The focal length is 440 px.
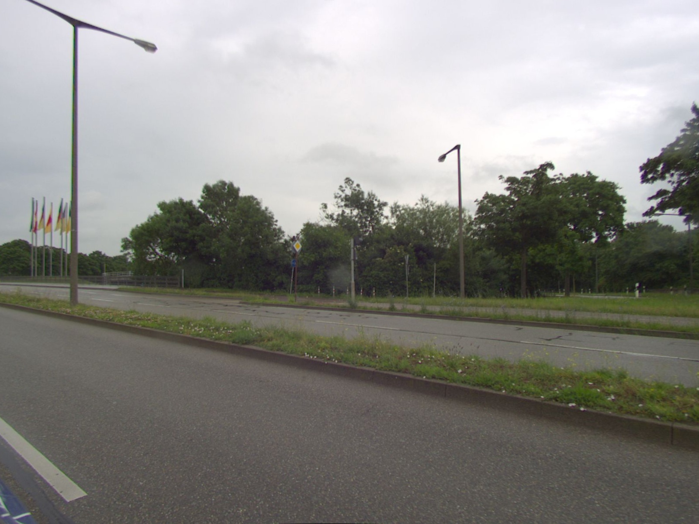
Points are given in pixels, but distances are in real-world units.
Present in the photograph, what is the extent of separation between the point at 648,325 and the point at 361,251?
29.9m

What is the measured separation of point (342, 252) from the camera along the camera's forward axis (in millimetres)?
34777

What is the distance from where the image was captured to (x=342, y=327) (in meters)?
11.6

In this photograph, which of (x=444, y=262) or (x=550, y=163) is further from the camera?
(x=444, y=262)

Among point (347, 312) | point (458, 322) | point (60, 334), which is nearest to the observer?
point (60, 334)

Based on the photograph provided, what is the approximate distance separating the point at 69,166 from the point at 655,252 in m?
88.5

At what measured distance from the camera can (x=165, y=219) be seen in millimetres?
38648

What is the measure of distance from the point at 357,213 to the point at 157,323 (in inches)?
1660

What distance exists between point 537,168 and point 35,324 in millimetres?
31308

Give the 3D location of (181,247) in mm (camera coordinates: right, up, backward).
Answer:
(-14623, 1213, -37484)

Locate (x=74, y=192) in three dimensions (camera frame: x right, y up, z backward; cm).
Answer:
(-945, 230, -1457)

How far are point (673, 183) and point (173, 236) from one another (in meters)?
39.2

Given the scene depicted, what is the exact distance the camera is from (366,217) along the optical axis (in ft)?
159

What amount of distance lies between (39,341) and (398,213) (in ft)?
114

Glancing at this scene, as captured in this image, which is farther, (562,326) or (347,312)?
(347,312)

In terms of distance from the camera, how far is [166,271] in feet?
141

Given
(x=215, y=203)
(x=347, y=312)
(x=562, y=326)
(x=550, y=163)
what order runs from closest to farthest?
1. (x=562, y=326)
2. (x=347, y=312)
3. (x=550, y=163)
4. (x=215, y=203)

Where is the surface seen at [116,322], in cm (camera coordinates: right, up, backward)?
(-581, -146, -1064)

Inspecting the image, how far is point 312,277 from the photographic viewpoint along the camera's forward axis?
3649cm

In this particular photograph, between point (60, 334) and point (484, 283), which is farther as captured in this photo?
point (484, 283)

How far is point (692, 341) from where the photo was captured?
34.8 ft

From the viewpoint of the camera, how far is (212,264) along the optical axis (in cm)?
4327

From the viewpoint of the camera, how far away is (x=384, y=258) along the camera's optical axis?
127ft
